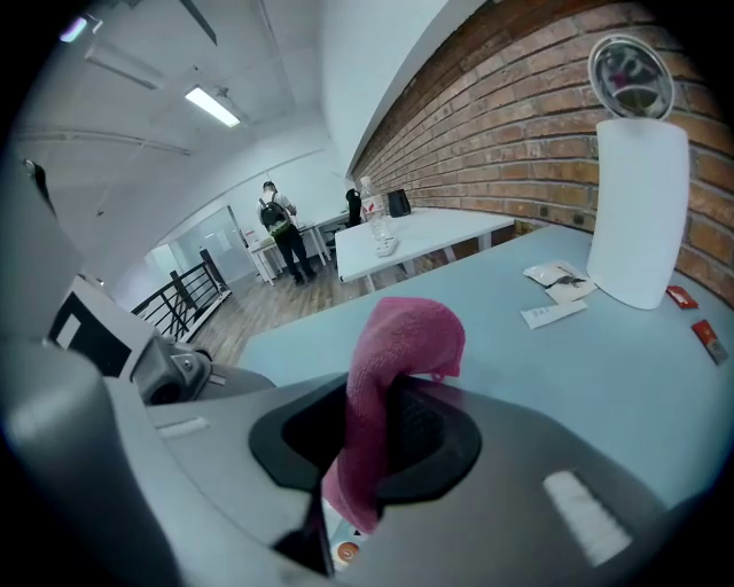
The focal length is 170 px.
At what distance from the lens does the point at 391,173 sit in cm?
129.6

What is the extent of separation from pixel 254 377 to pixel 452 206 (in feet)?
3.073

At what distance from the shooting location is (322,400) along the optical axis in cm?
6.9

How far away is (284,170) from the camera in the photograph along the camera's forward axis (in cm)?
274.5

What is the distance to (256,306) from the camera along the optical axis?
2.291 metres

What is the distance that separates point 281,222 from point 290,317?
1.187 meters

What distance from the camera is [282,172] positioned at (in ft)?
9.030

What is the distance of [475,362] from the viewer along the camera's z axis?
14.0 cm

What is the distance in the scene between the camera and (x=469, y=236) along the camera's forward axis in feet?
1.478

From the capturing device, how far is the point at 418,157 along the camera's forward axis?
2.775 ft

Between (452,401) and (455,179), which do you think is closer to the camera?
(452,401)

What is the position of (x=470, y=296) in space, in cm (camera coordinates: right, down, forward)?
(13.7, 1.1, 21.7)

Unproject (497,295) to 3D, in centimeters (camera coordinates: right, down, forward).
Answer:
(17.0, 0.9, 20.2)

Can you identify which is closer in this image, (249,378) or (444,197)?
(249,378)

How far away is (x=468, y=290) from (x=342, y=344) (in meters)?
0.190

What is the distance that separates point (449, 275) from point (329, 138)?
3791 millimetres

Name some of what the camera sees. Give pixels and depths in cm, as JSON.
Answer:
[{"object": "person", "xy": [275, 218], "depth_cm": 192.2}, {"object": "pink cloth", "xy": [392, 339], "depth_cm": 9.2}]
